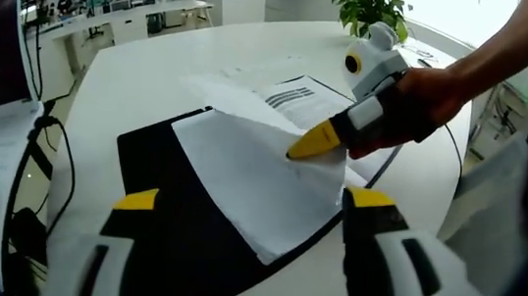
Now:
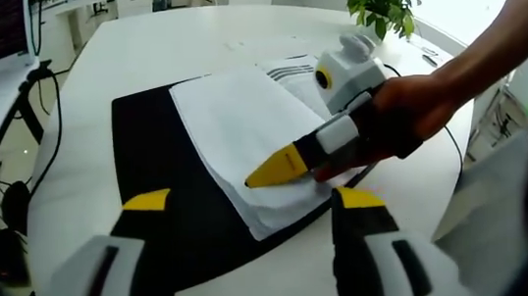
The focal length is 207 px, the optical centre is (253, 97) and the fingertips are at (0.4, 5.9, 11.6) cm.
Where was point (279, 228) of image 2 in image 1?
[285, 252]
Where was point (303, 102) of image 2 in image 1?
[302, 128]
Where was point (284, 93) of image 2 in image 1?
[283, 121]
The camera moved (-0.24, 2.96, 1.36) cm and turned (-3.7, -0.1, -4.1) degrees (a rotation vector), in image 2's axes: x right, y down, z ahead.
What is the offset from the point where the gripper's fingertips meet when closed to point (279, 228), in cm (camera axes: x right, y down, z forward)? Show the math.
Same point in image 1: (285, 252)
Lens distortion: too large to triangulate
Depth ~ 17.5 cm
Right of the camera ~ 2.6 cm
Down from the camera ~ 13.1 cm
From the fingertips = (right, down, depth) - fingertips = (2.6, 13.1, 17.5) - (0.4, 5.9, 11.6) = (2.2, 7.2, 5.9) cm
Between the fingers? no
